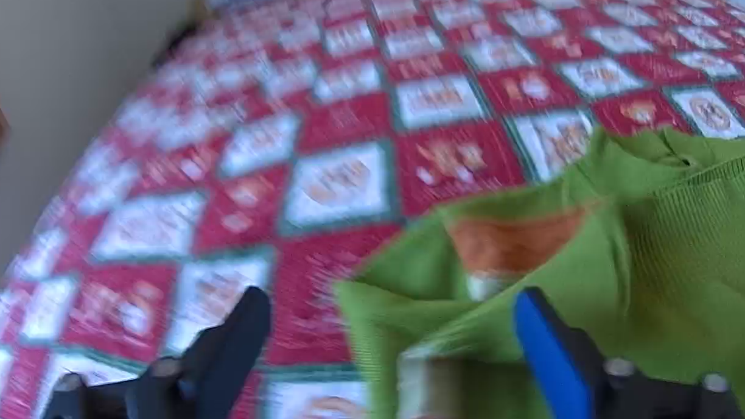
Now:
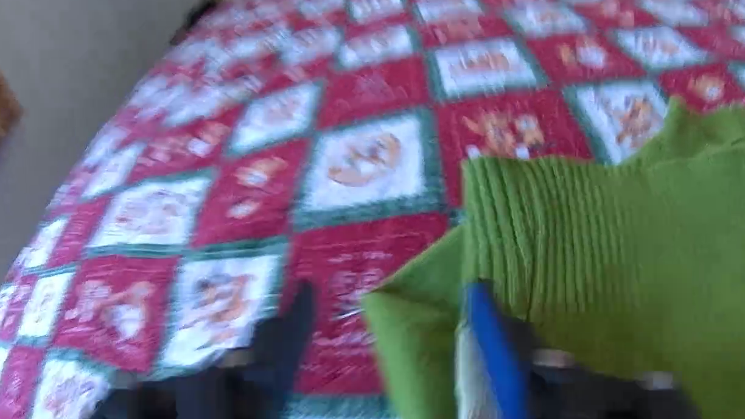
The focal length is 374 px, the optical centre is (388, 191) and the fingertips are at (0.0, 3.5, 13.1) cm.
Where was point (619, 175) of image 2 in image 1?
[540, 193]
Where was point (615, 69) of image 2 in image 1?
[552, 100]
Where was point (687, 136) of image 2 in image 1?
[605, 159]
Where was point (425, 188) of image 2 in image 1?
[386, 205]
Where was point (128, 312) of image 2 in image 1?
[134, 310]
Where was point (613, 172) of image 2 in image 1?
[535, 190]
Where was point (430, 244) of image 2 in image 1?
[388, 246]
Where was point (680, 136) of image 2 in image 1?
[599, 158]
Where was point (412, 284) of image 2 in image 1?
[375, 275]
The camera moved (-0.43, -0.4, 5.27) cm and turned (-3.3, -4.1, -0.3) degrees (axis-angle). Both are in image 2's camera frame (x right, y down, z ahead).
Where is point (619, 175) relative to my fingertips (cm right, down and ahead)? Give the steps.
Same point in image 1: (540, 193)
Lens distortion: too large to triangulate
Estimated depth: about 16.3 cm
Right of the camera: about 11.7 cm
Down from the camera: about -0.8 cm
From the fingertips = (right, down, depth) - fingertips = (11.7, -0.8, 16.3) - (0.0, 3.5, 13.1) = (11.7, -4.3, 3.2) cm
Between the fingers? no
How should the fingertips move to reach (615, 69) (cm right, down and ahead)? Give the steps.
Same point in image 1: (552, 100)
Lens distortion: too large to triangulate
Estimated depth: about 25.5 cm
Right of the camera: about 18.7 cm
Down from the camera: about -10.1 cm
From the fingertips = (right, down, depth) - fingertips = (18.7, -10.1, 25.5) - (0.0, 3.5, 13.1) = (18.7, -13.6, 12.4) cm
Between the fingers? no
